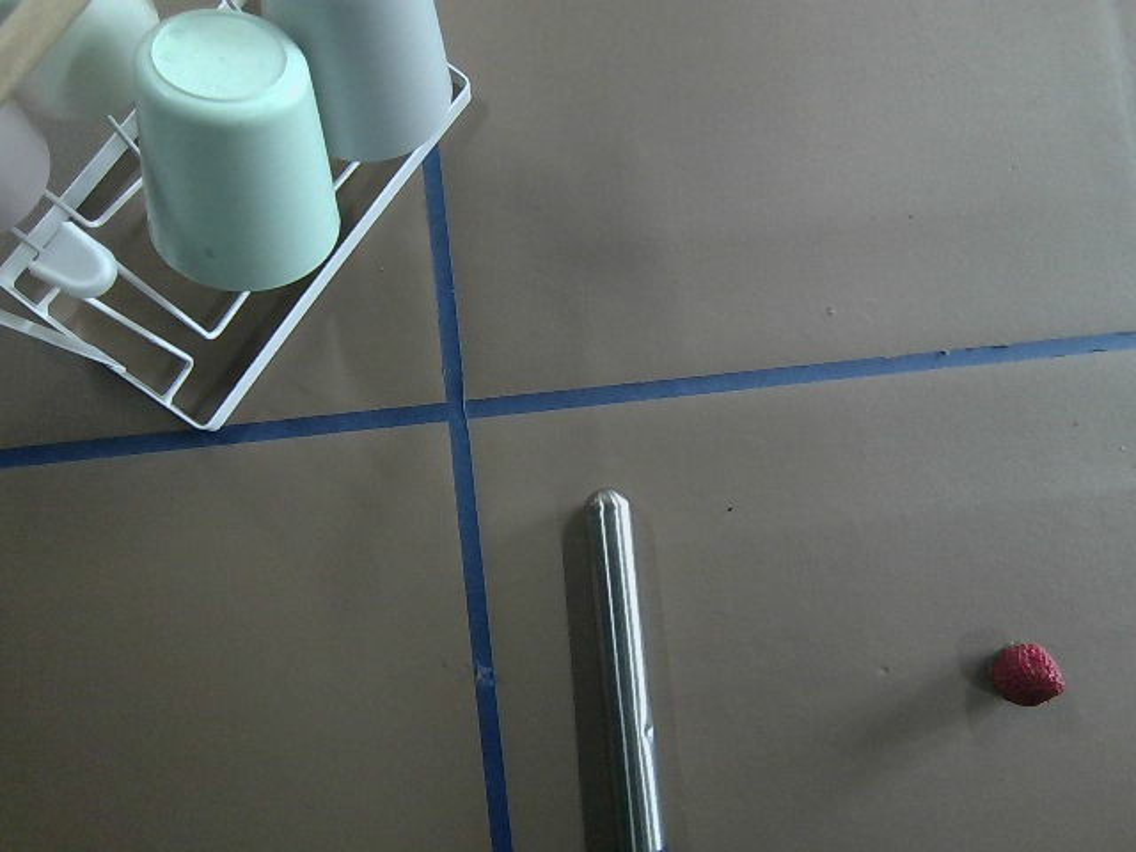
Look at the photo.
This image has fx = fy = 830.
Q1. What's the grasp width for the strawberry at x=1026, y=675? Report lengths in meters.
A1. 0.031m

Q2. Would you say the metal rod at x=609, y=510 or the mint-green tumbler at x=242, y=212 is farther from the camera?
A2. the metal rod

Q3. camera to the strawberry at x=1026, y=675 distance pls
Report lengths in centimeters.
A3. 40.6cm

